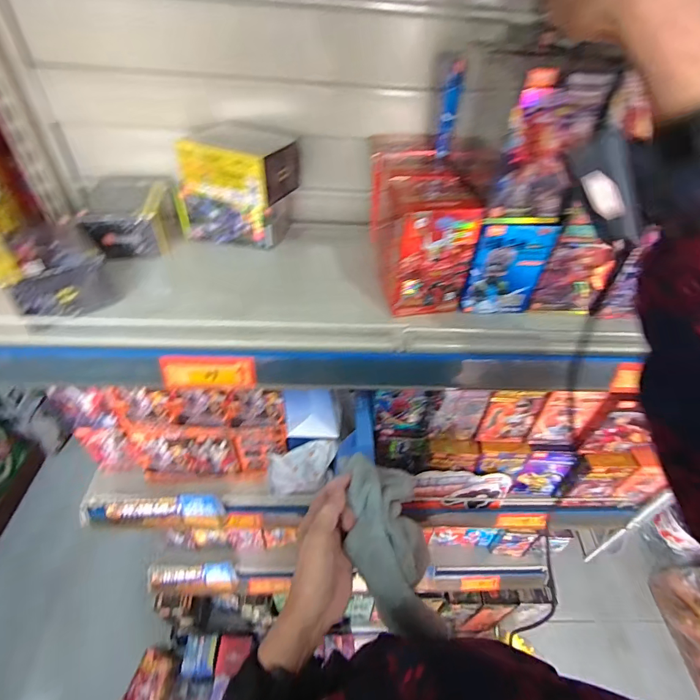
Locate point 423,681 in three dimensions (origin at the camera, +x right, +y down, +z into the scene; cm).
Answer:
(4.7, 21.3, 25.7)

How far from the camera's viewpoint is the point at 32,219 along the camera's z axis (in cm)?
55.6

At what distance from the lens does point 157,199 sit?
50.3cm

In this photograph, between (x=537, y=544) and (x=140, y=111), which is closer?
(x=140, y=111)

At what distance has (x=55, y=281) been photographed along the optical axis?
37.9 centimetres

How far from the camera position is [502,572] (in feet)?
3.084

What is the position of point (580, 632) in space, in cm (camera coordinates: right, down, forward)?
(70.3, 86.1, 121.9)

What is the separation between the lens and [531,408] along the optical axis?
1.798 feet

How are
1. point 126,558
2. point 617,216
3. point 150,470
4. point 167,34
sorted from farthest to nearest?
point 126,558, point 150,470, point 167,34, point 617,216

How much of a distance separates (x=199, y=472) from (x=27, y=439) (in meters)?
1.236

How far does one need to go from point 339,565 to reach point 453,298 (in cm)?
28.6

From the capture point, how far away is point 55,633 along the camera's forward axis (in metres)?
1.115

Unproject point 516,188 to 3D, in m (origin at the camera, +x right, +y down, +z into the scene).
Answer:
(0.148, -0.144, 0.355)

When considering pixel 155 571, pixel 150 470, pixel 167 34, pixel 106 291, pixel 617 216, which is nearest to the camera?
pixel 617 216

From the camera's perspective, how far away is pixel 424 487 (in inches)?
24.54

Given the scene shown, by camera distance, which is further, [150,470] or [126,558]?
[126,558]

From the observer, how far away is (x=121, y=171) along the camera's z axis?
58.4 centimetres

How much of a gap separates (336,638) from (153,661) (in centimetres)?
43.9

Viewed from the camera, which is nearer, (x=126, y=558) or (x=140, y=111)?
(x=140, y=111)

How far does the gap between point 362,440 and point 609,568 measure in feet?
4.127

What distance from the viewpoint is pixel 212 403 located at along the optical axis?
537 mm

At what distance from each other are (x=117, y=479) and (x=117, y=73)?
0.595 meters

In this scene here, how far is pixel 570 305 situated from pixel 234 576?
85.7cm
